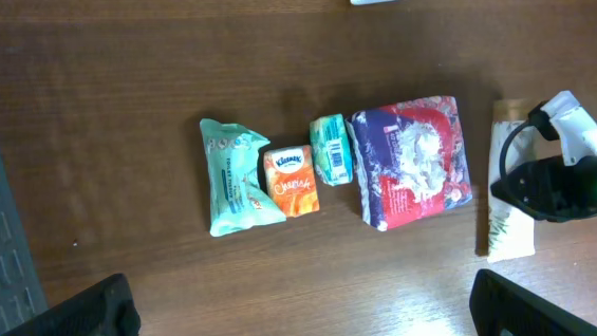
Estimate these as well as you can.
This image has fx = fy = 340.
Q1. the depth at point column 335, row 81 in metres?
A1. 0.416 m

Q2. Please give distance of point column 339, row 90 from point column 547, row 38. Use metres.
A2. 0.319 m

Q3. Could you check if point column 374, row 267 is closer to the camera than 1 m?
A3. Yes

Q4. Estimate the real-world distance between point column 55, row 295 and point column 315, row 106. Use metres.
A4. 0.350 m

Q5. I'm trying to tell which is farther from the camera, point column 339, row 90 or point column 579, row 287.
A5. Point column 579, row 287

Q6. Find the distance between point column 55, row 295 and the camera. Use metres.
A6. 0.362 m

